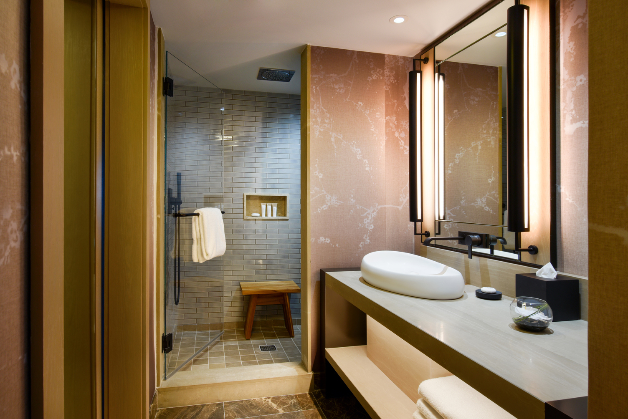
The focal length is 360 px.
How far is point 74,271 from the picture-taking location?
1.30 metres

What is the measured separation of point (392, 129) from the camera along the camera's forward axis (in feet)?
8.58

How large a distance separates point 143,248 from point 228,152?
2045 mm

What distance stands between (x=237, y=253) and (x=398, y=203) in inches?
69.0

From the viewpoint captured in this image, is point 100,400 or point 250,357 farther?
point 250,357

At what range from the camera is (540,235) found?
5.25 ft

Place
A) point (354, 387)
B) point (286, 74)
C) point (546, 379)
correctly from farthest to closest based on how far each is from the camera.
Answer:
point (286, 74)
point (354, 387)
point (546, 379)

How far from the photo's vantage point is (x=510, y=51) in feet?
5.30

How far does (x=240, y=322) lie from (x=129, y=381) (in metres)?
2.01

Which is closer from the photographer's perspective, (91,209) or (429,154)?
(91,209)

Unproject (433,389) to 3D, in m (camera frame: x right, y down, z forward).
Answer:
(0.42, 0.64, 1.29)

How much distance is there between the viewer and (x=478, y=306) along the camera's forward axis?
1.55m

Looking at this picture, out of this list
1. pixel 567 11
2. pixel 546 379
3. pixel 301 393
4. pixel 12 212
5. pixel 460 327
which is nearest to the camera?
pixel 12 212

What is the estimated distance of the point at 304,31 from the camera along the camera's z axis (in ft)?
7.41

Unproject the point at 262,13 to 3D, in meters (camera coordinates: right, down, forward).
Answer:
(-0.29, -1.10, 2.04)

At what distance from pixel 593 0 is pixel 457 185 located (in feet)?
5.43

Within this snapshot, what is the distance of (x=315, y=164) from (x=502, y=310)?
1428 mm

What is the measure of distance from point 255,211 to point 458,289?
241 cm

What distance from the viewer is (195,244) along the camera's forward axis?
2.66 m

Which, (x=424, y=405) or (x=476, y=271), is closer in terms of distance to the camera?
(x=424, y=405)

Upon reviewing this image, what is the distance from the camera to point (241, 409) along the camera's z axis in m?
2.22

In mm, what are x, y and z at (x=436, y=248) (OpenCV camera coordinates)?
(804, 258, 2373)

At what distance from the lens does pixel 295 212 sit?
12.3ft
